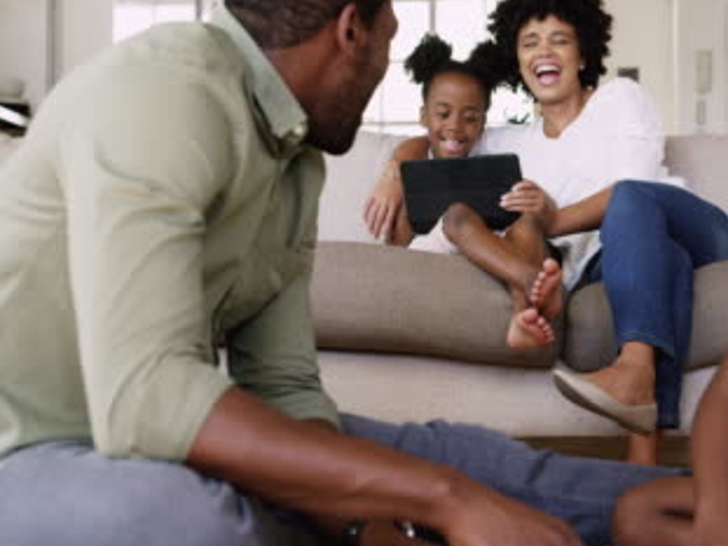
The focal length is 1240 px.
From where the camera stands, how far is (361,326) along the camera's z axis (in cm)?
242

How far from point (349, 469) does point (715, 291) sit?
5.00 feet

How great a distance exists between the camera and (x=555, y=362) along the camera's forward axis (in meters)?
2.40

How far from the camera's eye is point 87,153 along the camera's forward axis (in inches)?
40.3

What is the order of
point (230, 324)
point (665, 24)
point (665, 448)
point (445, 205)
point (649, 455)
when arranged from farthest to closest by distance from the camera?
point (665, 24) > point (665, 448) > point (445, 205) > point (649, 455) > point (230, 324)

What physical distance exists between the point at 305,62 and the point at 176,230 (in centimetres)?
26

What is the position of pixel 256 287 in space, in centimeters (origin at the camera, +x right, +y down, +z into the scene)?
(-11, 1, 132)

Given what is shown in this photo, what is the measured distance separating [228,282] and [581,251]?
148 cm

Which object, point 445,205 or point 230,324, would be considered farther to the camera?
point 445,205

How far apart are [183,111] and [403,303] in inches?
54.6

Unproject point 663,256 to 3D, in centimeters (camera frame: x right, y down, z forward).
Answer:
(55, -3, 224)

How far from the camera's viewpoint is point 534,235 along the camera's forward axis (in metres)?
2.44

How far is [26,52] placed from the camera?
5536mm

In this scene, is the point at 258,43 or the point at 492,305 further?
the point at 492,305

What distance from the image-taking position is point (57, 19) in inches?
219

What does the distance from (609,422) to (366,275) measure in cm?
55

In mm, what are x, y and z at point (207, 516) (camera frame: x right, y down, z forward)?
(-129, 202, 1046)

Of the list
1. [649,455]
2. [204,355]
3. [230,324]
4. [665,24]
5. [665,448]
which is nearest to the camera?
[204,355]

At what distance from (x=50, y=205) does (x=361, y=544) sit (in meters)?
0.44

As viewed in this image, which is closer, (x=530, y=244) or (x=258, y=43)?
(x=258, y=43)

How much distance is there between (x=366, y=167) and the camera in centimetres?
323

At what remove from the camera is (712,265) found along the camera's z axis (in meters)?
2.40

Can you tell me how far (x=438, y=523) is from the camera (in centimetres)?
95
